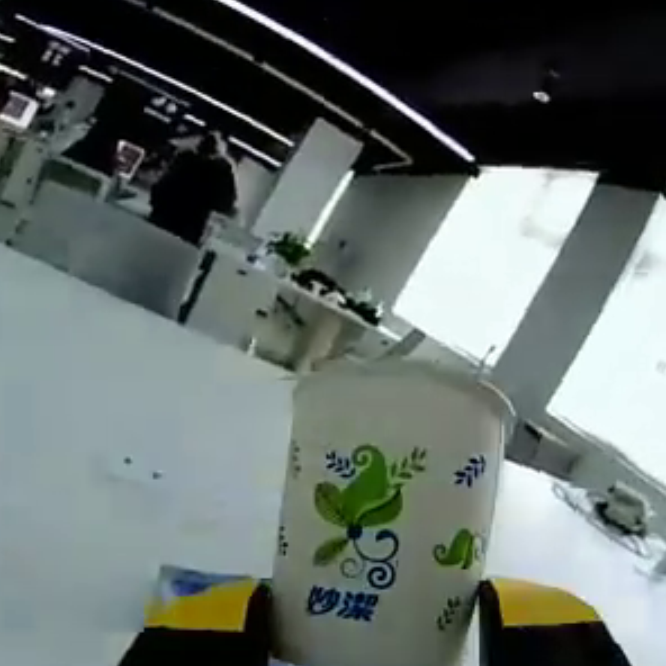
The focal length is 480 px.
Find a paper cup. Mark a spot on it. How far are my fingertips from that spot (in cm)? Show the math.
Where the fingertips would meet: at (364, 557), depth: about 12.4 cm
Paper cup: at (397, 442), depth: about 10.5 cm
Forward = object depth - fingertip depth = 10.5 - 12.4 = -1.9 cm
Right of the fingertips: about 0.8 cm
Down from the fingertips: about -3.5 cm
Straight-line distance = sqrt(forward^2 + right^2 + down^2) = sqrt((-1.9)^2 + 0.8^2 + (-3.5)^2) = 4.1 cm
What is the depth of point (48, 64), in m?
2.196
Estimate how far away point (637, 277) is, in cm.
264.7
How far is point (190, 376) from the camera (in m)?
0.721
